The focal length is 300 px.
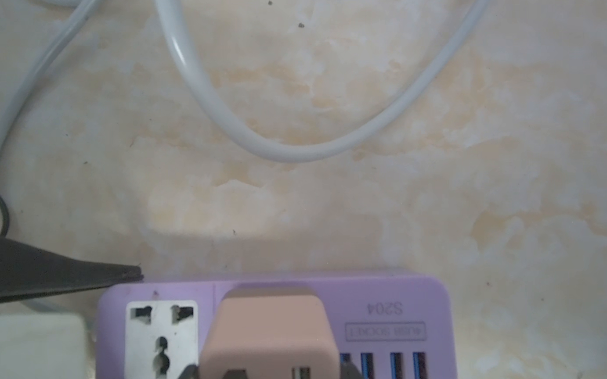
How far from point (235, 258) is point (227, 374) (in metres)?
0.085

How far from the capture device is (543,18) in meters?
0.182

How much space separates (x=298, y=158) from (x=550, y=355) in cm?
16.0

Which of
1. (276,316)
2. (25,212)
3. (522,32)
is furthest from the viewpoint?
(522,32)

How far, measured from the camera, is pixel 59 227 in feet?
0.503

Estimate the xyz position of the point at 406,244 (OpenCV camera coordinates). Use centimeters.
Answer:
(5.4, 2.8, 16.5)

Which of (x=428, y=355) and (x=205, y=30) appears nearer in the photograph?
(x=428, y=355)

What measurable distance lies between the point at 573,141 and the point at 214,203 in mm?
197

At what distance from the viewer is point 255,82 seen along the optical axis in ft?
0.552

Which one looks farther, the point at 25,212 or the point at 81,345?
the point at 25,212

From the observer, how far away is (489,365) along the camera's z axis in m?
0.163

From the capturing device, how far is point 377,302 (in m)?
0.125

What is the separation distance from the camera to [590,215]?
0.173 m

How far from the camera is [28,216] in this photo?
0.153 meters

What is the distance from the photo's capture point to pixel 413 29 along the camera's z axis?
6.96 inches

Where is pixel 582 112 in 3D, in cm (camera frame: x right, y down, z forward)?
(14.8, -3.9, 17.8)

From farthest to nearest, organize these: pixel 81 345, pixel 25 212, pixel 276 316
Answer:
pixel 25 212 > pixel 276 316 > pixel 81 345

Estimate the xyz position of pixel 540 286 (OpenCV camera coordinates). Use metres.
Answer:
(0.122, 0.047, 0.168)

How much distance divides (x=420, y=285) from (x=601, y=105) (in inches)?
5.69

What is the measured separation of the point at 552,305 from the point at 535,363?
0.029 m

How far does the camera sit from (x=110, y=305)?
0.118m

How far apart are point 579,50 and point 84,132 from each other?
280 mm

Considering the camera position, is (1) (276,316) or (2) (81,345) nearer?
(2) (81,345)
